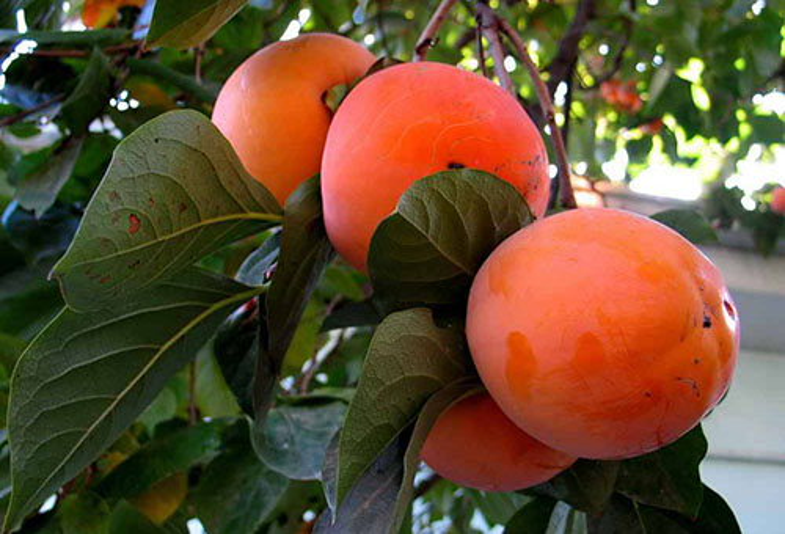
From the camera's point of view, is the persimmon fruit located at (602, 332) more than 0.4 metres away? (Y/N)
N
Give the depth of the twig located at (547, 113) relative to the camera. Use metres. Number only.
0.401
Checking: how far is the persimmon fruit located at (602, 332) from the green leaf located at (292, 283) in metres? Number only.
0.115
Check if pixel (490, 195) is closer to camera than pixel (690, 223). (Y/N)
Y
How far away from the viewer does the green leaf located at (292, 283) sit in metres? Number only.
0.389
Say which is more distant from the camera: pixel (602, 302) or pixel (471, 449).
pixel (471, 449)
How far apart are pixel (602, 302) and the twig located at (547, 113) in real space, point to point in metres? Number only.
0.105
